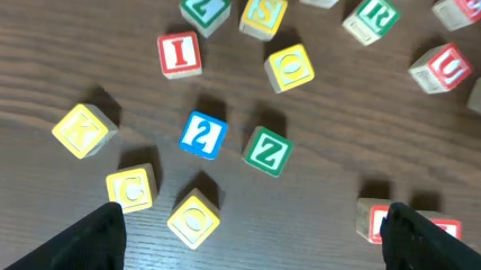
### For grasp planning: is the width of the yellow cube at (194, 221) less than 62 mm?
yes

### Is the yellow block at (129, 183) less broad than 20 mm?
no

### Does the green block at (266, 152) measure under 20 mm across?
no

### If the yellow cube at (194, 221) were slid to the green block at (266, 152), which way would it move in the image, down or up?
up

